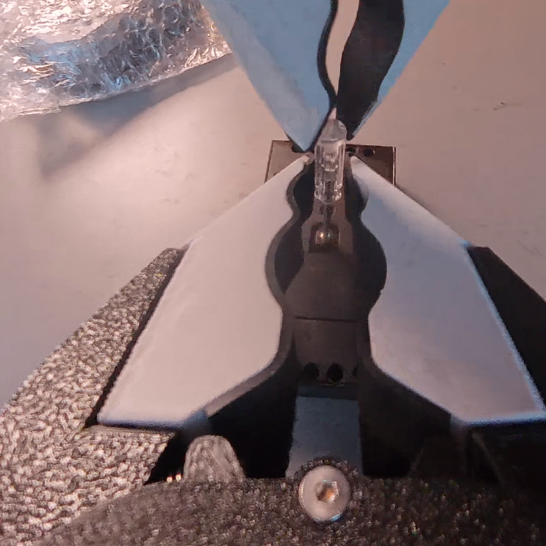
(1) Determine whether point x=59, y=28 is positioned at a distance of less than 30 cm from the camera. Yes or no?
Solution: yes
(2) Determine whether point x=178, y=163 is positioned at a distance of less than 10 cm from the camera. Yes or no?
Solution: no
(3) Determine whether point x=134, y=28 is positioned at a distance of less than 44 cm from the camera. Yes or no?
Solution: yes
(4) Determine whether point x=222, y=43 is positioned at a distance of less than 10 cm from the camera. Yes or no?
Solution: no
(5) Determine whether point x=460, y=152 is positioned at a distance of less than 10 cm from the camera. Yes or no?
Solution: no
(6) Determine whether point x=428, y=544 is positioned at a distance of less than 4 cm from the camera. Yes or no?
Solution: no
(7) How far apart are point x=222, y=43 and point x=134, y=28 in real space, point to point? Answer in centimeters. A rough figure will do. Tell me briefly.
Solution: Roughly 5 cm.
